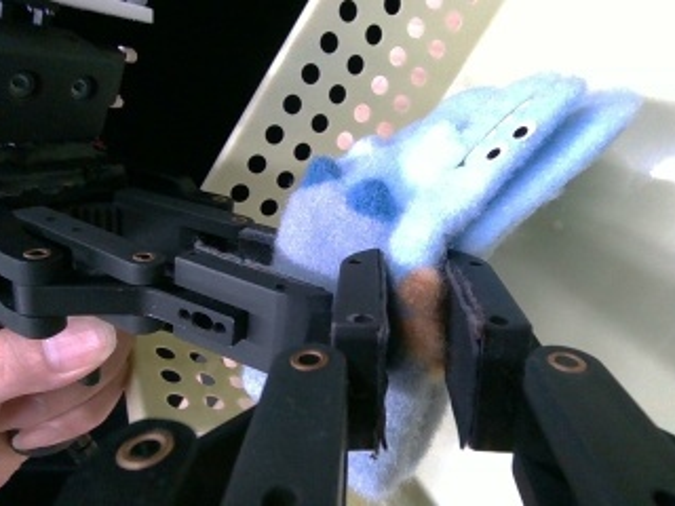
Comparing point x=224, y=441 and point x=30, y=22, the smaller distance from the camera belongs to point x=224, y=441.
Comparing point x=243, y=321 and point x=62, y=393, the smaller distance from the camera belongs to point x=243, y=321.
Comparing point x=557, y=256 and point x=657, y=332, the smaller distance from the camera belongs to point x=657, y=332.
The depth of point x=108, y=346 is 0.131 m.
Point x=108, y=346 lies at a distance from point x=62, y=393 of about 0.052 m.
The Euclidean distance from point x=243, y=321 to point x=224, y=441 measures 0.059 m.
